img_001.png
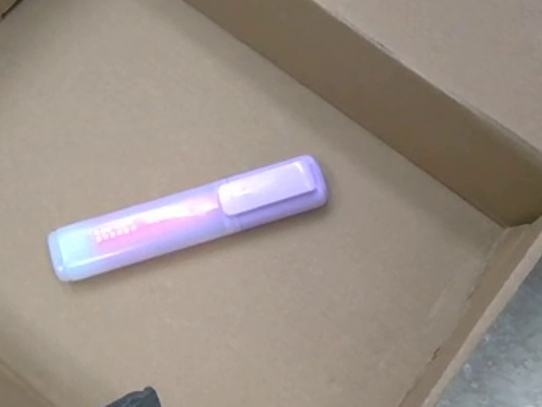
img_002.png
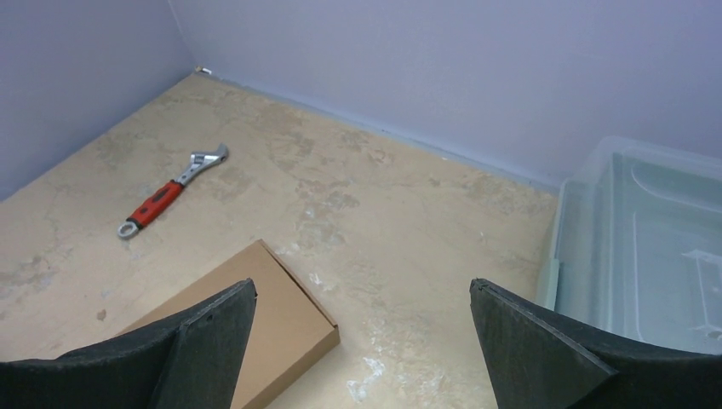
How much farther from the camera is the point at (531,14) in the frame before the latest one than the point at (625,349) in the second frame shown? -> 20.2 centimeters
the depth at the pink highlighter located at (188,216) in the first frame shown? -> 29.4 centimeters
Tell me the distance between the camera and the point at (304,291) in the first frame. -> 29.6 centimeters
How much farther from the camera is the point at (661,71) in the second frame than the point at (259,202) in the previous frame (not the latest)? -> 19.7 centimeters
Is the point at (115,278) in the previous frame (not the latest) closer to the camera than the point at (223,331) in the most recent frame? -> no
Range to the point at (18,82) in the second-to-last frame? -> 33.4 centimeters
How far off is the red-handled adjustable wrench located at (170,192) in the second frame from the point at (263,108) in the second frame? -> 29.3 centimeters
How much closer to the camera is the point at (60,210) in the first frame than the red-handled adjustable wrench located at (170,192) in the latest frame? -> 36.0 centimeters
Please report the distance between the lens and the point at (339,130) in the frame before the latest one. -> 31.6 centimeters
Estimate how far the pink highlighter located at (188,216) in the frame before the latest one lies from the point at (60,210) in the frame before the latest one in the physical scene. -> 6.1 centimeters
